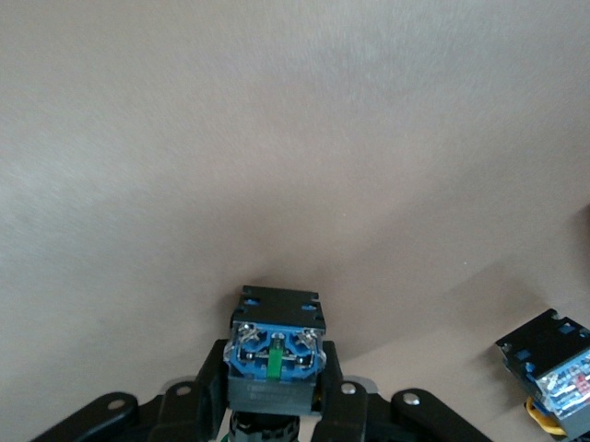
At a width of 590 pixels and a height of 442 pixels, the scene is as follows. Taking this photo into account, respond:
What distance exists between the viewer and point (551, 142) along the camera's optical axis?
150mm

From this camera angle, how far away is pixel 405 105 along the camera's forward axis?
5.56 inches

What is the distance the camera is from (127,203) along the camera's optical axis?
142mm

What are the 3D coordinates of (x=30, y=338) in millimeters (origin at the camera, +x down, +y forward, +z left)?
(49, 152, 115)

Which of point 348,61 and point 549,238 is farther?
point 549,238

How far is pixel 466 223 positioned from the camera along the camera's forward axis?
15.6 centimetres

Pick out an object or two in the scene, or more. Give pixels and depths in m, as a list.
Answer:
- green-capped button [275, 354]: 0.128 m

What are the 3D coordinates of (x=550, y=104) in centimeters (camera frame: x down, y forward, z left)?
(-5.0, 14.6, -10.4)

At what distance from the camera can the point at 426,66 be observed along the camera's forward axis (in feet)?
0.45

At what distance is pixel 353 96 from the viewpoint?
139 mm

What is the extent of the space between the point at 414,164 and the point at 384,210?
0.02 metres

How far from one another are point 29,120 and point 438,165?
15.9 cm

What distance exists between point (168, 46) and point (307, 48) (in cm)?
5.1

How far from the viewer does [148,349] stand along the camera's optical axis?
0.16m

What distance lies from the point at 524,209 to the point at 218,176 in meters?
0.13

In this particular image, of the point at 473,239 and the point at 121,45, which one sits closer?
the point at 121,45

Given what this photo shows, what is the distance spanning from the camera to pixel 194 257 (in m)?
0.15
